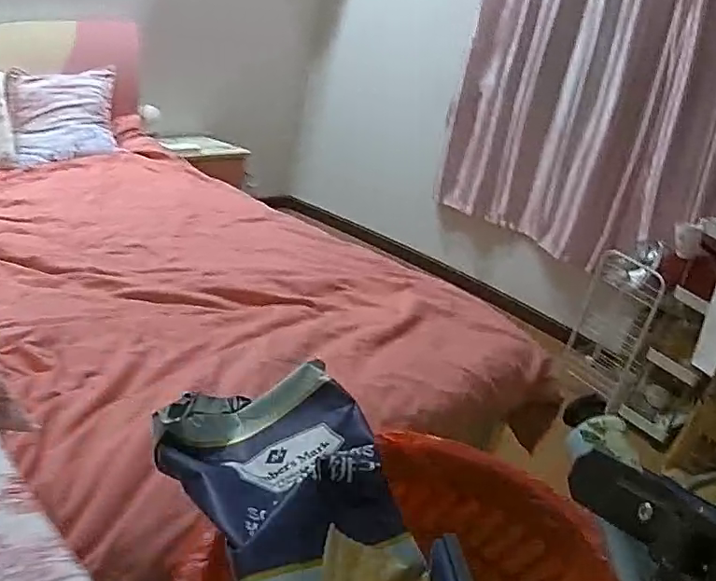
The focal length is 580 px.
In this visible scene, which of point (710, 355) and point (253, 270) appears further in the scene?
point (710, 355)

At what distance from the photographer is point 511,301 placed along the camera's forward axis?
260.0 centimetres

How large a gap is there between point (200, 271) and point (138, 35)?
1560 millimetres

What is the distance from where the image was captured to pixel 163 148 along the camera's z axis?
209.1 cm

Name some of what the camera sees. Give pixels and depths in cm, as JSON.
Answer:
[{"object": "crumpled blue snack bag", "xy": [321, 555], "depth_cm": 9.9}, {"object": "salmon-red cover", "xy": [99, 284], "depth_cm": 108.4}, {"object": "orange trash bin", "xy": [546, 545], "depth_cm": 35.0}]

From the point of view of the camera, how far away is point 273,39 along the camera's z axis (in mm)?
2802

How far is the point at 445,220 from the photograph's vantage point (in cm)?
275.9

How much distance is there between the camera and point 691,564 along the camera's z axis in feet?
0.329

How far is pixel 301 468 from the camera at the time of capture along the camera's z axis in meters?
0.112

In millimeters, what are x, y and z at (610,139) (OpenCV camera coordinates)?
(977, -641, 2076)

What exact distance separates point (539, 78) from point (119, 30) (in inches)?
68.50

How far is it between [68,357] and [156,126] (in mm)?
1953

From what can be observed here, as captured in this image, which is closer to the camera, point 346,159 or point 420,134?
point 420,134

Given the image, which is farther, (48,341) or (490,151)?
(490,151)

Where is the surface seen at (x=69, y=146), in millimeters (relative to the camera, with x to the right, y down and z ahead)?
(-1038, -577, 1884)

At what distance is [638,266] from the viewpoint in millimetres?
1821

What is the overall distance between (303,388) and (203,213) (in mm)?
1501

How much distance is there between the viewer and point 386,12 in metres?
2.742
